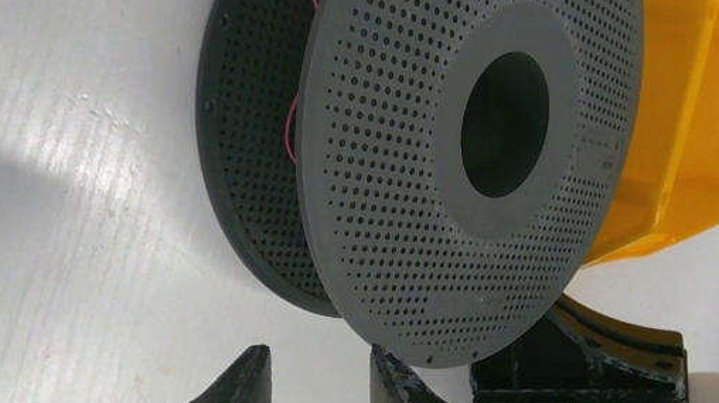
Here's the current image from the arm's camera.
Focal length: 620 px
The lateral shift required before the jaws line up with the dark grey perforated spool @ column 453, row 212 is 46 mm right.
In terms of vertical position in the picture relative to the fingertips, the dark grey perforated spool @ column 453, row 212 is further up.
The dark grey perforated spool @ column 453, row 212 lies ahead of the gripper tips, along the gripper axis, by 85 mm.
